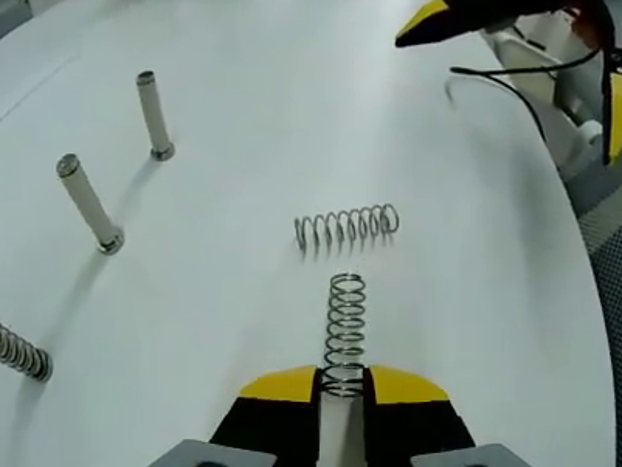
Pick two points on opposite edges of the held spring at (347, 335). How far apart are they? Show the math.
Physical size ~ 1.7 cm
Opposite edges: (326, 334), (365, 336)
Size in the image = sqrt((365 - 326)**2 + (336 - 334)**2) = 39 px
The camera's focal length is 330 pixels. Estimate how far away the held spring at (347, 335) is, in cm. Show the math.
Depth = focal length * physical size / size in the image = 330 * 1.7 / 39 = 14.4 cm
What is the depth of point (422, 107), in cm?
27.1
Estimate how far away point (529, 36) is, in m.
3.565
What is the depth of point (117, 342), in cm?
11.3
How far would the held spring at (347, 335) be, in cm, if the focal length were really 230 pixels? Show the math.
Depth = focal length * physical size / size in the image = 230 * 1.7 / 39 = 10.0 cm
